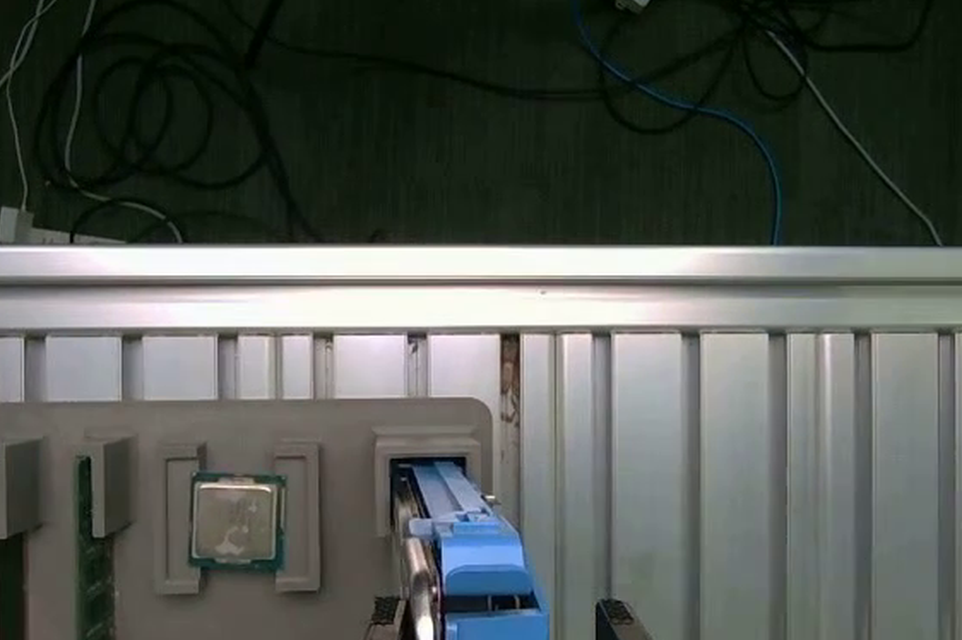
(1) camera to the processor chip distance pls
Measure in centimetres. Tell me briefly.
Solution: It's 26.5 centimeters away.
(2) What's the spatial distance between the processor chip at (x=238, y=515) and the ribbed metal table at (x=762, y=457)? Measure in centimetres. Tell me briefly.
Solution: Best guess: 22.5 centimeters.
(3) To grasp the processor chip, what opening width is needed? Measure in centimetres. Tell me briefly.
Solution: About 3.6 centimeters.
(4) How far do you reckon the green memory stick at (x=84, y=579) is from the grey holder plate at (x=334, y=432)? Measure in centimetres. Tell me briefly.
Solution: It's about 10.7 centimeters.
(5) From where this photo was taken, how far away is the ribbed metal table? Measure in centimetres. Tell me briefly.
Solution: The ribbed metal table sits about 30.0 centimeters away.
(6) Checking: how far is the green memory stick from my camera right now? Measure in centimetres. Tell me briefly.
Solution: Approximately 25.0 centimeters.
